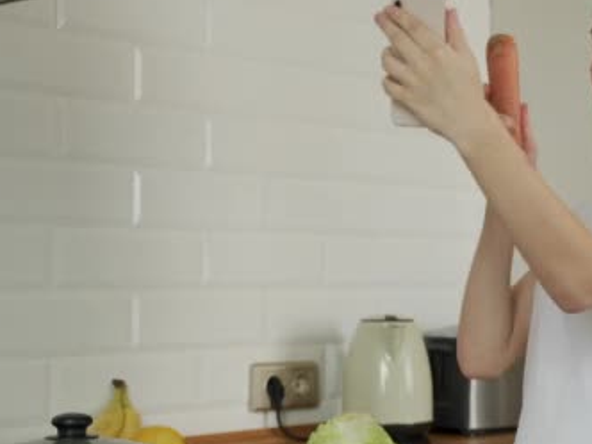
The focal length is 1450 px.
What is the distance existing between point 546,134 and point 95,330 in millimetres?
1131

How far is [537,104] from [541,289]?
118 cm

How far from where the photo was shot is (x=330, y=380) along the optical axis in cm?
262

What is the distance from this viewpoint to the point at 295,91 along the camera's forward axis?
2562mm

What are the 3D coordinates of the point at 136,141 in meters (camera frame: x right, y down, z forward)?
(-0.25, -0.13, 2.32)

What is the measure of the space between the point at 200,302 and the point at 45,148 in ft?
1.28

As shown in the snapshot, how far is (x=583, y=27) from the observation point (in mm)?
2897

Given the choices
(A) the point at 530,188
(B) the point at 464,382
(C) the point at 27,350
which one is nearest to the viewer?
(A) the point at 530,188

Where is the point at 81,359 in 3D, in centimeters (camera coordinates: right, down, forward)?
(-33, 21, 225)

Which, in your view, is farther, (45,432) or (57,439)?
(45,432)

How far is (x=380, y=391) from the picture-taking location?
7.96 feet

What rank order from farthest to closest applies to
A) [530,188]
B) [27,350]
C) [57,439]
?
[27,350] > [57,439] > [530,188]

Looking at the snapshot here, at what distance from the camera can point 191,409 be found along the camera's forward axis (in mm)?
2403

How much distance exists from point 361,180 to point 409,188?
0.14 m

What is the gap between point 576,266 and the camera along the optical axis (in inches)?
58.7

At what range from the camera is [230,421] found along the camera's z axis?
2461 millimetres

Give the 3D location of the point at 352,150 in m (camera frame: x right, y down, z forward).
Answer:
(0.10, -0.13, 2.66)

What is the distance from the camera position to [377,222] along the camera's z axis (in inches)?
106

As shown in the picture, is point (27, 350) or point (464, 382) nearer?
point (27, 350)

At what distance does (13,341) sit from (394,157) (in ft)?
2.89

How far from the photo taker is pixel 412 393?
96.1 inches

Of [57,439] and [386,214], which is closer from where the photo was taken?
[57,439]

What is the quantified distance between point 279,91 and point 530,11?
2.25 ft
